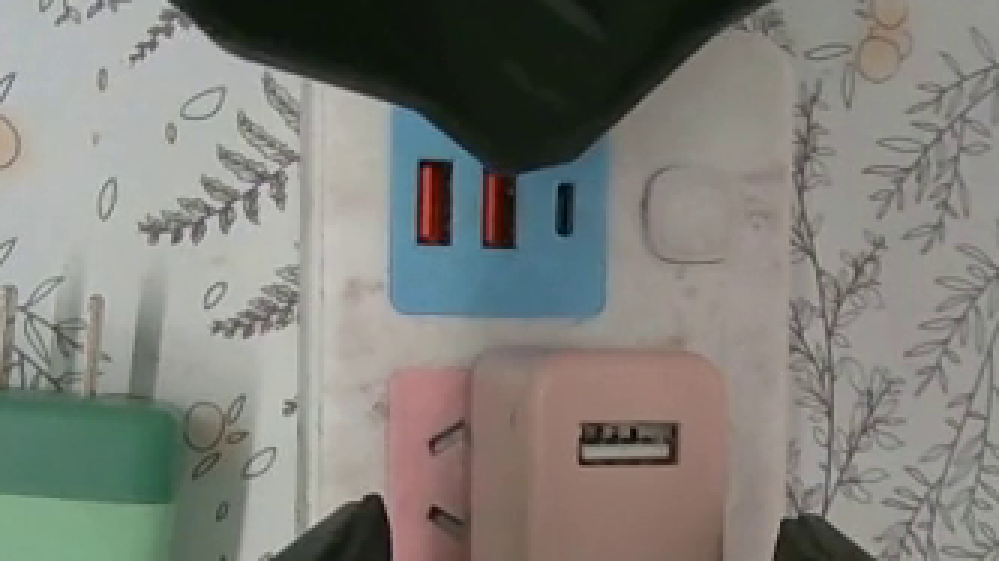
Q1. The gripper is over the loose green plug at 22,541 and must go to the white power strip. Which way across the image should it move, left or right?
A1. right

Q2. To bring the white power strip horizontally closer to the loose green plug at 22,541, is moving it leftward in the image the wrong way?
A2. no

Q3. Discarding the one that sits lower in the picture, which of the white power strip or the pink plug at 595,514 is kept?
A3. the white power strip

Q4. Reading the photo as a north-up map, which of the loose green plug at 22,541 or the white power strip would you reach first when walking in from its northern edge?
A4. the white power strip

